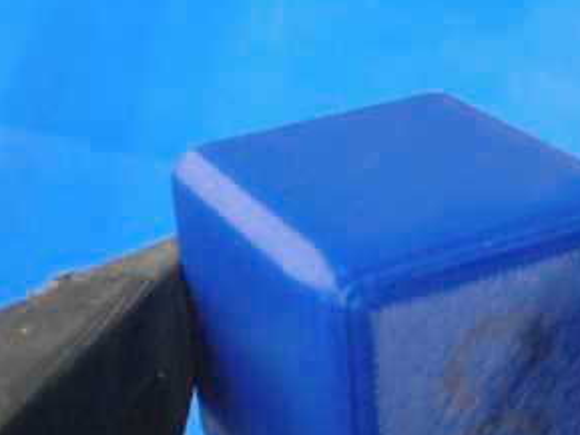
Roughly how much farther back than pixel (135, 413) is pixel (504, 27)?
Pixel (504, 27) is 49.0 cm farther back.
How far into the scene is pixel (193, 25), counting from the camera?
I'd estimate 59.9 cm.
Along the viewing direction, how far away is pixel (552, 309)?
12.9 cm, roughly.
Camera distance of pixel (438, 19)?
It's 62.0 cm away.
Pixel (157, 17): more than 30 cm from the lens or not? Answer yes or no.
yes
